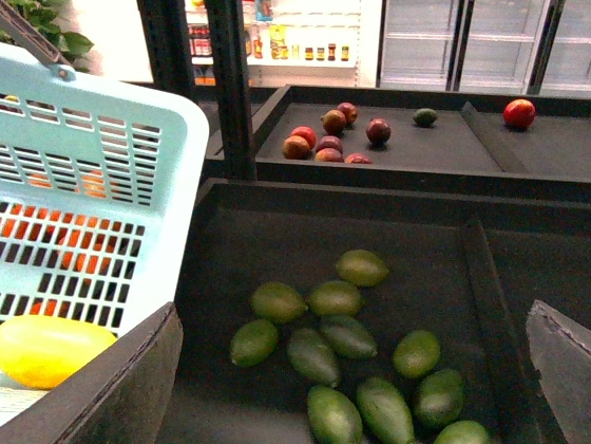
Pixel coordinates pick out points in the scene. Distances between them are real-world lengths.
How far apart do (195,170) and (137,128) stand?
0.261ft

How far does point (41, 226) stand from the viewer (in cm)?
47.7

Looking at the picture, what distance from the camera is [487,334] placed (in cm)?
62.5

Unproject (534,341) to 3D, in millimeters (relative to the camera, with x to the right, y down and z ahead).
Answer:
(56, 28, 96)

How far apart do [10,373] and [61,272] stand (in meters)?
0.112

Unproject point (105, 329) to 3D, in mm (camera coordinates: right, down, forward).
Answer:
(-189, 106, 423)

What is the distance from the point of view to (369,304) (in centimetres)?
69.6

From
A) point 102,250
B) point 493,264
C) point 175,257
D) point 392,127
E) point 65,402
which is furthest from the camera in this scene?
point 392,127

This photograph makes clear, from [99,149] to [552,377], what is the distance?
1.363 feet

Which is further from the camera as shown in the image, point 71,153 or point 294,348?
point 294,348

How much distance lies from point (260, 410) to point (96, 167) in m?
0.353

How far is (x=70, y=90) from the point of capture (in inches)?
13.70

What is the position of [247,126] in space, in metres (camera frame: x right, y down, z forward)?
(-0.105, -0.210, 0.928)

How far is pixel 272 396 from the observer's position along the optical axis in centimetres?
55.6

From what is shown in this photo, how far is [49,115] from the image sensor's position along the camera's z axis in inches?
15.05

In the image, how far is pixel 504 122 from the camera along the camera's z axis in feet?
4.557

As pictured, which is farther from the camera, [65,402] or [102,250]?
[102,250]

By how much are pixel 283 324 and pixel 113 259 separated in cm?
27.9

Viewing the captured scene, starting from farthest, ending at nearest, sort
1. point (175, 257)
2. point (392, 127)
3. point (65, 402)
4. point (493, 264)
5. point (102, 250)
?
1. point (392, 127)
2. point (493, 264)
3. point (102, 250)
4. point (175, 257)
5. point (65, 402)

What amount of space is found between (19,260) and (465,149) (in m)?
1.140

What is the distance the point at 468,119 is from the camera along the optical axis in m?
1.427

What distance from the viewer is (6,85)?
35.1 centimetres

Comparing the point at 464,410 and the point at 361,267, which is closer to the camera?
the point at 464,410
